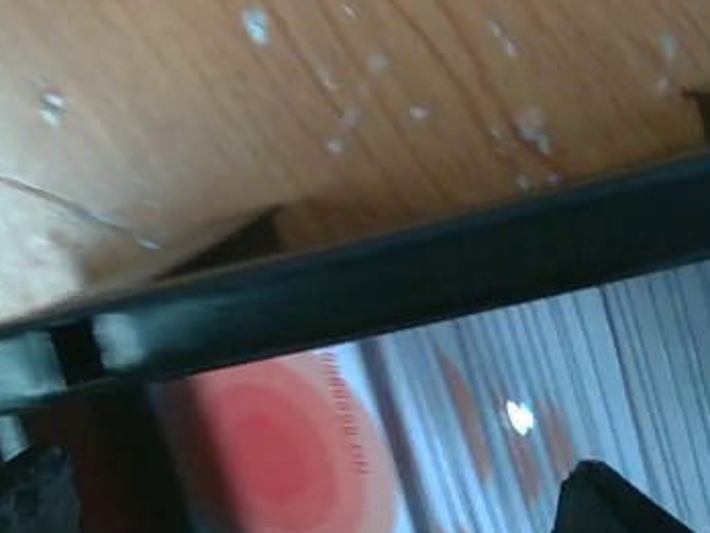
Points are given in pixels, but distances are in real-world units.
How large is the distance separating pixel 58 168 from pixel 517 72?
9.4cm

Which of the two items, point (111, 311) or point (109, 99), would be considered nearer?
point (111, 311)

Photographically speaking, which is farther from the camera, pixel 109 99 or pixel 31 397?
pixel 109 99

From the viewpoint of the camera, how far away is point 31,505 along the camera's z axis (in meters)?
0.08

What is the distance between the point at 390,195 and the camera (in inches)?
6.09

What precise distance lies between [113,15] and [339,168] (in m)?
0.06

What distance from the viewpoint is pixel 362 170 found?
154 millimetres

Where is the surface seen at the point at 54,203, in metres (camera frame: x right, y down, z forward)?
(-0.063, -0.013, 0.164)

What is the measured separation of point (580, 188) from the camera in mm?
75

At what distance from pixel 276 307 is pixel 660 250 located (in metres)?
0.04

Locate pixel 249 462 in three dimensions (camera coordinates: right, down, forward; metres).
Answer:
(-0.020, 0.037, 0.152)

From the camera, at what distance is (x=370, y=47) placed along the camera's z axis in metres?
0.15

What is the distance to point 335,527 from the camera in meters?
0.15

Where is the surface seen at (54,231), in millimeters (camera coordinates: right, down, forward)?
(-64, -7, 165)

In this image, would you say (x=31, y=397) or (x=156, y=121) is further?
(x=156, y=121)

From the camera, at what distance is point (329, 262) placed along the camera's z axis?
0.08 meters

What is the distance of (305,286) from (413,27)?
0.273 ft

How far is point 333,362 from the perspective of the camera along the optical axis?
14.3 centimetres

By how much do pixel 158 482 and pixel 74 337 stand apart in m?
0.08

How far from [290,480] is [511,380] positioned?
4.5 cm

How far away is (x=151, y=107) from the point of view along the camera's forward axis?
0.515 feet
